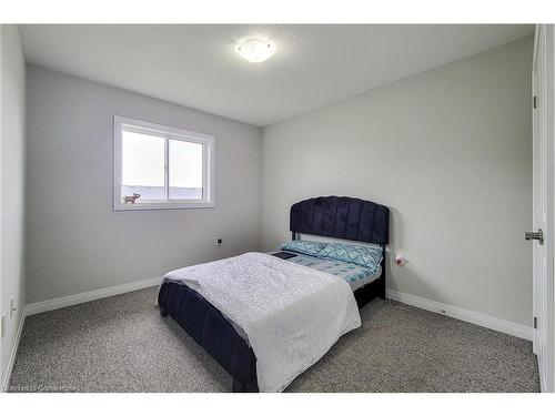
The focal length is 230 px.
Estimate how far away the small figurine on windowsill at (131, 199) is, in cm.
295.1
